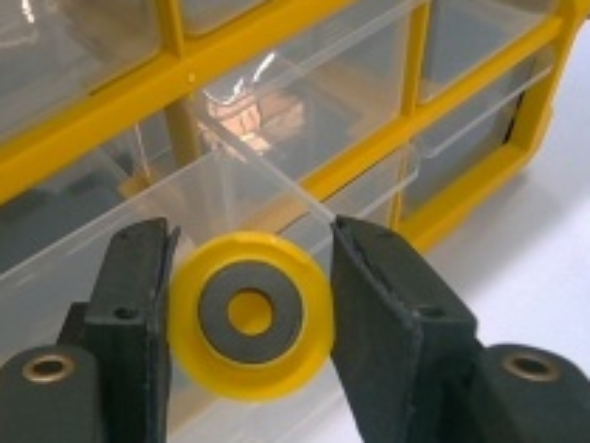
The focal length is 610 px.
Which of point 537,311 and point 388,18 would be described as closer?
point 388,18

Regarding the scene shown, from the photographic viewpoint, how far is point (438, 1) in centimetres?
27.5

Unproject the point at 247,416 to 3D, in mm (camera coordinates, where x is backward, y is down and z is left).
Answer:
(-337, 108, 27)

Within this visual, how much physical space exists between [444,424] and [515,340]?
0.31 meters

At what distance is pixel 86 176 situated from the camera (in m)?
0.20

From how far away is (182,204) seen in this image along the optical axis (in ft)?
0.63

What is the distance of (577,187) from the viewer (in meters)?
0.44

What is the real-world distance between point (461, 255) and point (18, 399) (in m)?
0.37

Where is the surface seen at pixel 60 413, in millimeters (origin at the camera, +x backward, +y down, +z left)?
(-59, 20, 24)

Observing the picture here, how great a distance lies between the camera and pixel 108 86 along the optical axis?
0.18 m

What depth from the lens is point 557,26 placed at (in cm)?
37.0

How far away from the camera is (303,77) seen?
24.2cm

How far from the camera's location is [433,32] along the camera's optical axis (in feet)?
0.94

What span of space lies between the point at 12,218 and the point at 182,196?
0.06 m

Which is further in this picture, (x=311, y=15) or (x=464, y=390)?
(x=311, y=15)

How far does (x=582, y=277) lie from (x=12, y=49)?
35.3cm

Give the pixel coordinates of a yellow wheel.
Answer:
(252, 314)

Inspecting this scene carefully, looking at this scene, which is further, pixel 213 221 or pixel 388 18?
pixel 388 18
